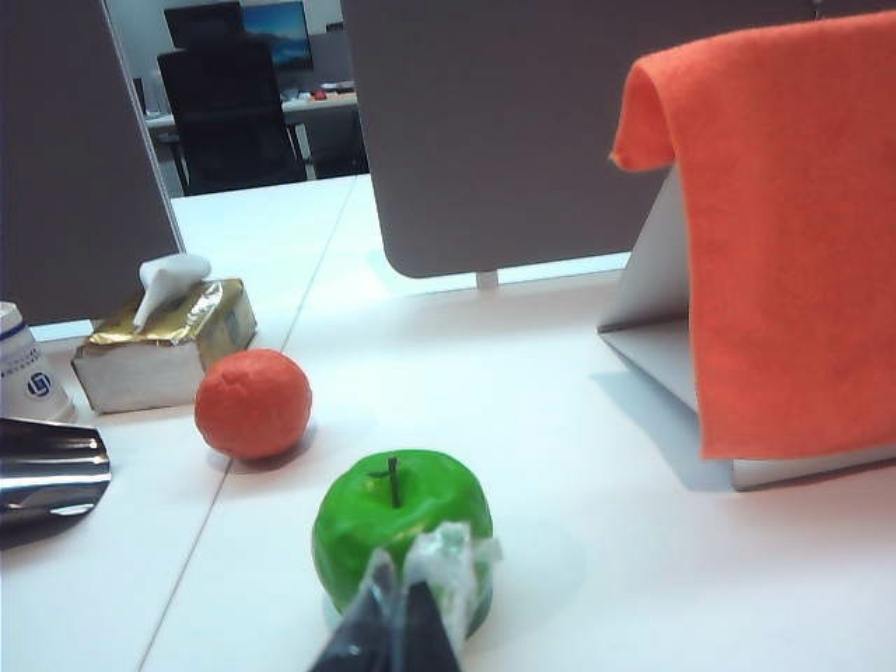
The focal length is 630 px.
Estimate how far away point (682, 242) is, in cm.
40.5
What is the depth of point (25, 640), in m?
0.309
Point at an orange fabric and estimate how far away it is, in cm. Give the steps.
Location: (773, 119)
Opposite edges: (753, 30), (753, 457)
Size in the image = 457 - 30 = 427 px
True size: about 21.2 cm
Distance from the camera = focal length * true size / size in the image = 630 * 21.2 / 427 = 31.3 cm
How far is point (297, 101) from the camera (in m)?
3.457
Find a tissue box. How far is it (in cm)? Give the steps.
Location: (154, 367)
Opposite edges: (76, 373), (255, 327)
Size in the image = sqrt((255 - 76)^2 + (373 - 327)^2) = 185 px
True size: about 15.4 cm
Distance from the camera = focal length * true size / size in the image = 630 * 15.4 / 185 = 52.4 cm
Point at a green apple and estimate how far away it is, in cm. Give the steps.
Location: (394, 497)
Opposite edges: (313, 554), (472, 474)
Size in the image = sqrt((472 - 313)^2 + (554 - 474)^2) = 178 px
True size: about 7.5 cm
Distance from the camera = focal length * true size / size in the image = 630 * 7.5 / 178 = 26.5 cm
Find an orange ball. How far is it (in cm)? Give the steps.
Location: (254, 398)
Opposite edges: (253, 350), (253, 458)
Size in the image = 458 - 350 = 108 px
True size: about 6.8 cm
Distance from the camera = focal length * true size / size in the image = 630 * 6.8 / 108 = 39.7 cm
